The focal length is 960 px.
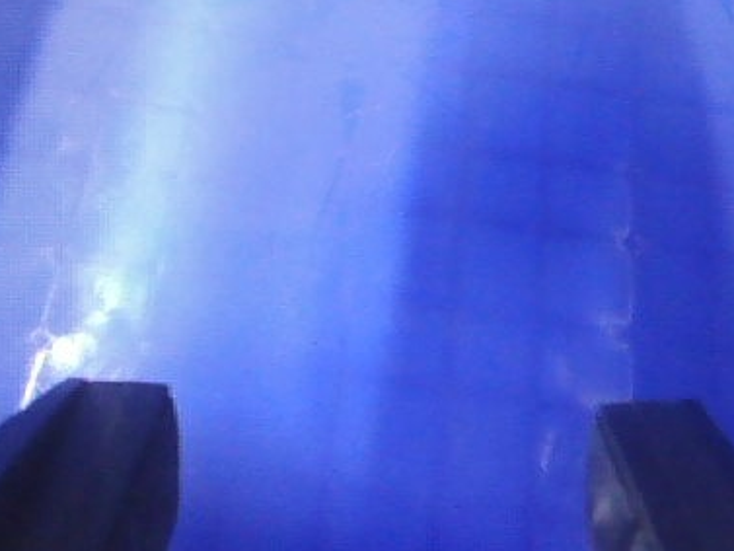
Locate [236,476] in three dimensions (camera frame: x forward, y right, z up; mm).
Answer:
(292, -39, -60)

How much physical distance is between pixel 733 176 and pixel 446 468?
0.507 feet

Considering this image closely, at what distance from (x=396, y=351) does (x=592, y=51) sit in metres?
0.145

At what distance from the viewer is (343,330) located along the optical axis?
312 millimetres

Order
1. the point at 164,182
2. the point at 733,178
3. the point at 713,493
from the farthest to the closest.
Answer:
the point at 733,178 → the point at 164,182 → the point at 713,493

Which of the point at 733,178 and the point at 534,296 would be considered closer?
the point at 534,296

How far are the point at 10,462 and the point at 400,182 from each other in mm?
253

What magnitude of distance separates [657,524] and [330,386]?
0.721 ft

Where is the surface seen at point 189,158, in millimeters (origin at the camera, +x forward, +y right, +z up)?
(327, -60, 40)

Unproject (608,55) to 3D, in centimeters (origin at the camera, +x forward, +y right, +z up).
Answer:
(36.6, 9.3, 8.5)

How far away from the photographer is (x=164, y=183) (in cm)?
32.2

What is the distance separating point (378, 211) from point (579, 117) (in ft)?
0.284

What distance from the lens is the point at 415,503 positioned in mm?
295

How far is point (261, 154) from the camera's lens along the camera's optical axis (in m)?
0.331

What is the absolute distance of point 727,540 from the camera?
86 millimetres

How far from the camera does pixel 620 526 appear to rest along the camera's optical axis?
3.81 inches

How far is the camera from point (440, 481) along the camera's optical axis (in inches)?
11.76

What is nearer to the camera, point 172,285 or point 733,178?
point 172,285

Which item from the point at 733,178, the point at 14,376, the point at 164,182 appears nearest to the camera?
the point at 14,376

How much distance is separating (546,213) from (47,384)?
174 millimetres

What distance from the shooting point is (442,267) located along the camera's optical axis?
0.324m

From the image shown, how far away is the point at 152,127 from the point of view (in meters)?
0.329

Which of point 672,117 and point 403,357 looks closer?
point 403,357
